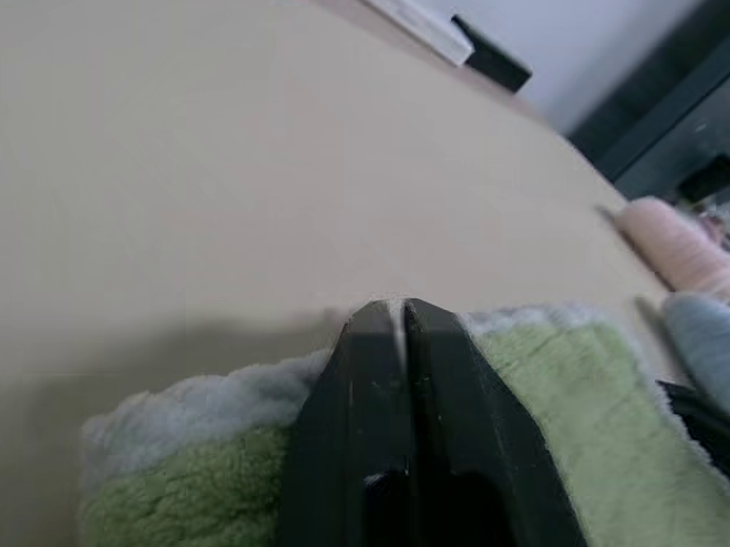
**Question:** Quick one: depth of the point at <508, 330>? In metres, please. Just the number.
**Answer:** 0.123

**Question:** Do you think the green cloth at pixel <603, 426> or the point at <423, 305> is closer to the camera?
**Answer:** point at <423, 305>

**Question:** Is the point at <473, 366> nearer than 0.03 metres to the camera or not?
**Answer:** no

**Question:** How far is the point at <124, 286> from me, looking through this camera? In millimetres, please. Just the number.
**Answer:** 99

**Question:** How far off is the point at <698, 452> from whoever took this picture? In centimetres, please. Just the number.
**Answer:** 13.6

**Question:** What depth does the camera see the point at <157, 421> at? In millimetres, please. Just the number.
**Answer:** 68

